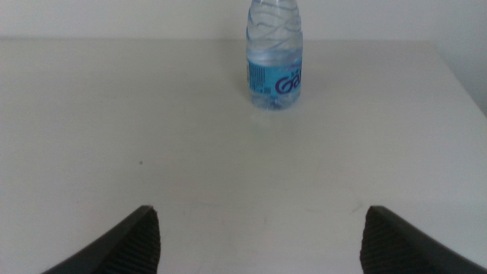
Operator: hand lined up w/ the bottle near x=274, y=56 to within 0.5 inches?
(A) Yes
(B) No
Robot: B
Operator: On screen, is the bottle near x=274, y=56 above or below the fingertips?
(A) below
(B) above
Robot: B
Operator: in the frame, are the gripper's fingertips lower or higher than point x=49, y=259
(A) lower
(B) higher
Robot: B
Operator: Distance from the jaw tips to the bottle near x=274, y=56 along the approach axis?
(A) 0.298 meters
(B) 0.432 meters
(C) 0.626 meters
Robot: A
